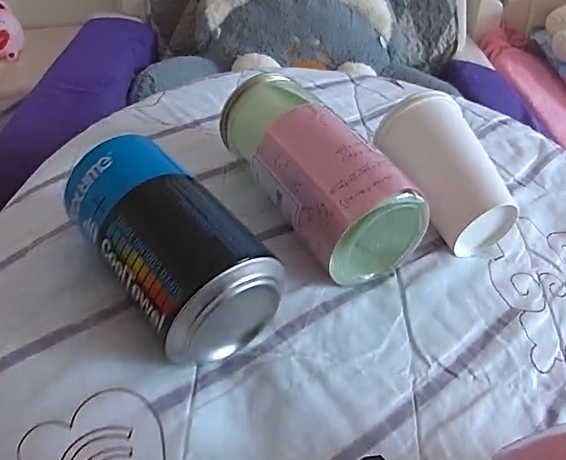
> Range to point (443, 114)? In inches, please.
The depth is 12.3 in.
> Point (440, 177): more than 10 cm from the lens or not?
yes
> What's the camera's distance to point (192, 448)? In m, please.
Its depth is about 0.192 m.
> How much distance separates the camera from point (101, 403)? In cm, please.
Estimated at 19.8 cm.
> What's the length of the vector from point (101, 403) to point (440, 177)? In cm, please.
~23.1 cm
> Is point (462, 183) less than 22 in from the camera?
yes
